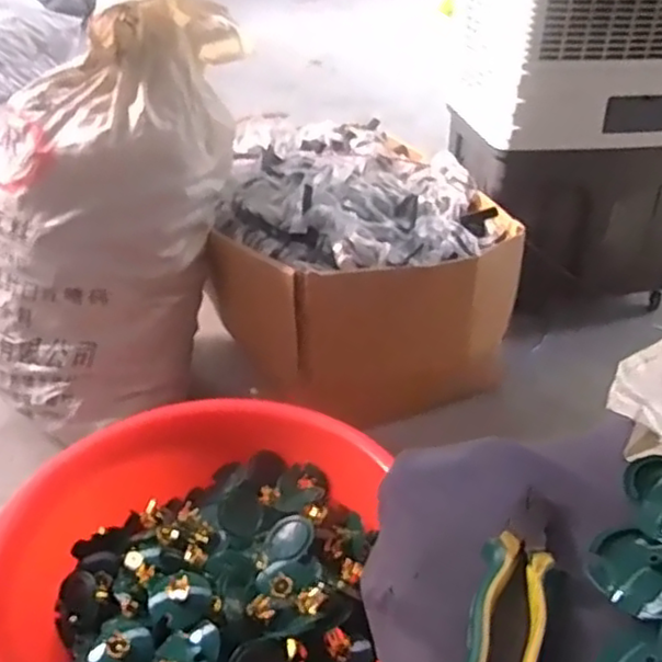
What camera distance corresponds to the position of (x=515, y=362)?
158.9 centimetres

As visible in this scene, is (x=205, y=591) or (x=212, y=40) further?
(x=212, y=40)

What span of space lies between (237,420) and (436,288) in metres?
0.39

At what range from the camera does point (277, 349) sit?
1268 mm

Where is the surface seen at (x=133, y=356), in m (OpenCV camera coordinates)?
(-0.333, 0.044, 1.194)

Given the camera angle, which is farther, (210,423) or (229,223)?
(229,223)

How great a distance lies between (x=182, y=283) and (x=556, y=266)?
0.84m

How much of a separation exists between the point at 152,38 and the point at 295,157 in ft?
1.35

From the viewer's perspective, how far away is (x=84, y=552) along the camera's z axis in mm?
1028

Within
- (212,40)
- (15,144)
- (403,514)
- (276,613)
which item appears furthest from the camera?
(212,40)

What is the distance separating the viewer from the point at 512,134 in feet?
4.39

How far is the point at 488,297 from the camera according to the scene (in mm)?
1259

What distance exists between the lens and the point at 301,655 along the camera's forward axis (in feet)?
2.73

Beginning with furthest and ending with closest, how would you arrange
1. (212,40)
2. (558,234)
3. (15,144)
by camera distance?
1. (558,234)
2. (212,40)
3. (15,144)

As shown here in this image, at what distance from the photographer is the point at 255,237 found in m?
1.26

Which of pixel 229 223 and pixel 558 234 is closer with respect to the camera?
pixel 229 223

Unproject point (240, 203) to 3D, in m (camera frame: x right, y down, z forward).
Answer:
(-0.169, -0.239, 1.335)

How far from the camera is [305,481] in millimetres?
1083

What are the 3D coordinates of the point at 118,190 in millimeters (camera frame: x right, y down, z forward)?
(-325, -215, 1099)

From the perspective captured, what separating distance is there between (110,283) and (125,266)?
0.04 meters

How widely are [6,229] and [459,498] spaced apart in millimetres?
894

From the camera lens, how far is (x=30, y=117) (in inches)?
43.01

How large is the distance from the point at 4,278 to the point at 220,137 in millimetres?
420
